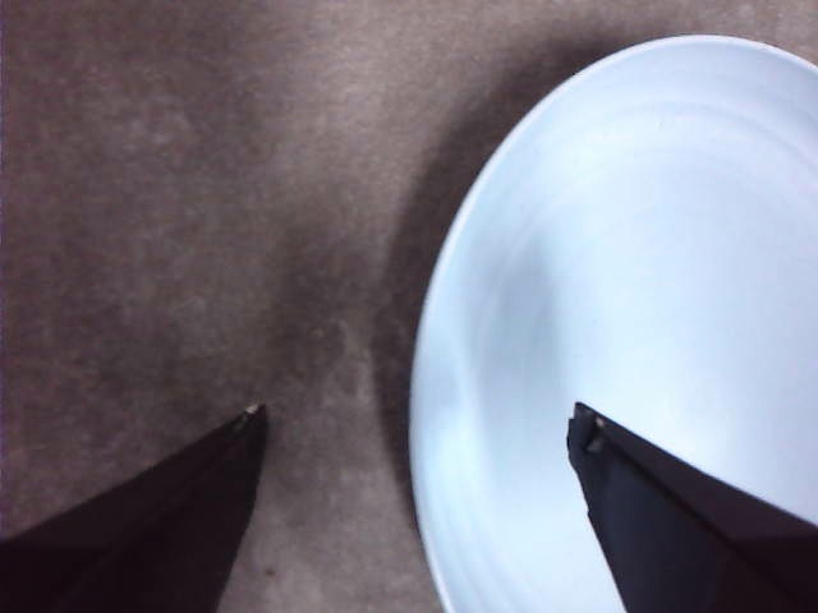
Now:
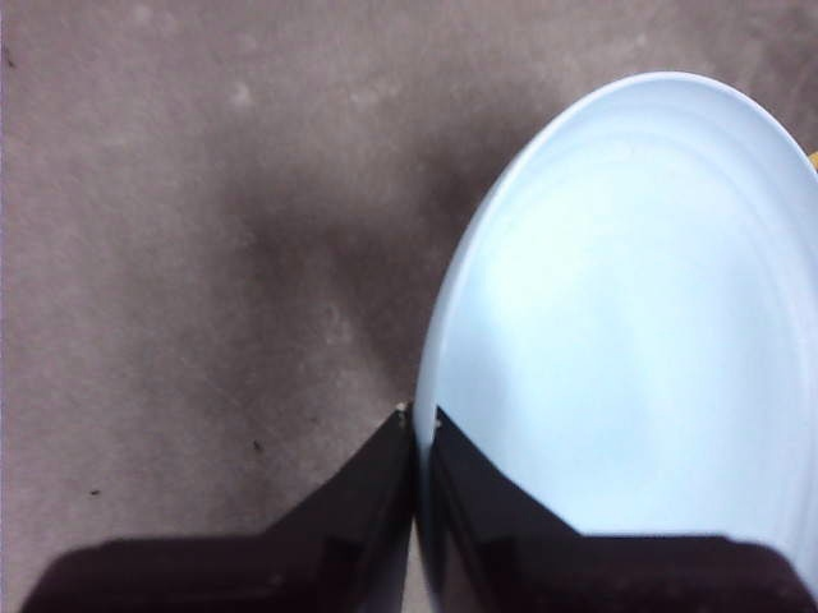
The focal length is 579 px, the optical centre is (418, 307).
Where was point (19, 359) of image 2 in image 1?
out of view
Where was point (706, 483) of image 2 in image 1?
out of view
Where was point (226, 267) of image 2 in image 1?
[113, 193]
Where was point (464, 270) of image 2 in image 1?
moved
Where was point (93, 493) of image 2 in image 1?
out of view
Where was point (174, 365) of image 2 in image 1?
out of view
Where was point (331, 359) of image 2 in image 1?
[325, 442]
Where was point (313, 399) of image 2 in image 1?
[276, 526]
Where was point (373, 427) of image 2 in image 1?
[389, 592]
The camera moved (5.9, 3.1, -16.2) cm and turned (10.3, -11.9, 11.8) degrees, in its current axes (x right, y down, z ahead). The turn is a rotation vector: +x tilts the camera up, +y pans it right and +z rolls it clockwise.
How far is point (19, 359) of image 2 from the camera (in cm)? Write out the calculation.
Same point in image 1: out of view, so can't triangulate
Depth ≈ 27.9 cm
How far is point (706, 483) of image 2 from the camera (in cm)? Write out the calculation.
Same point in image 1: out of view, so can't triangulate
Depth ≈ 19.6 cm
